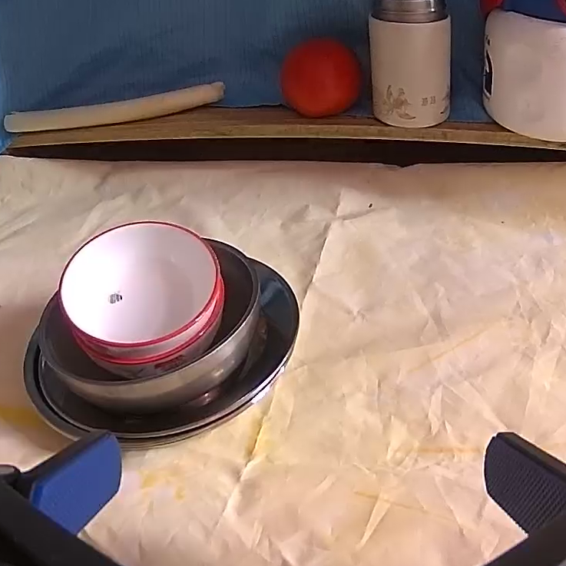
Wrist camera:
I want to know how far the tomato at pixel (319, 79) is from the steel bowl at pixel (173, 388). Approximately 0.297 m.
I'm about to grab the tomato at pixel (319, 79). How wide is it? roughly 0.069 m
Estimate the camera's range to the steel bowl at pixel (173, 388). Roughly 0.270 m.
